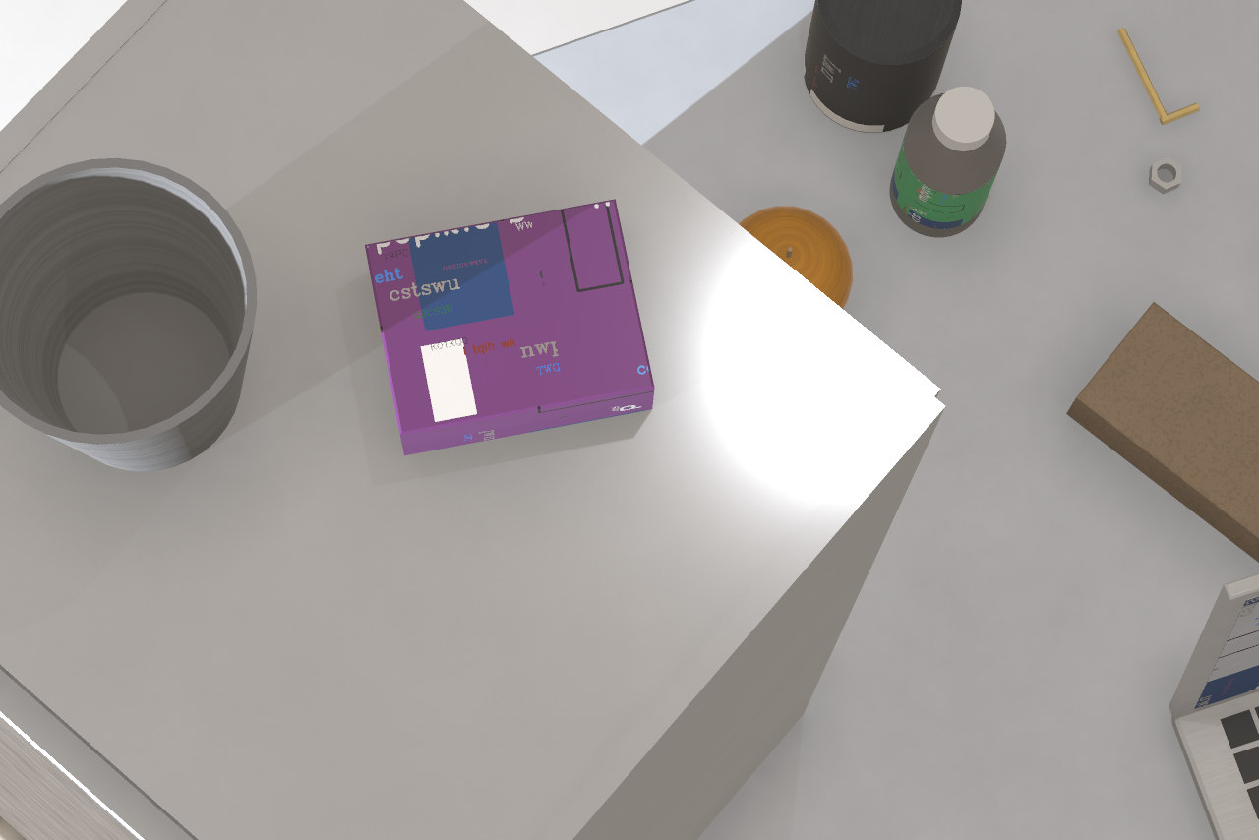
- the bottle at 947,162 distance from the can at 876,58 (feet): 0.2
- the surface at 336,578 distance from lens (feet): 3.3
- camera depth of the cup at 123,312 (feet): 3.3
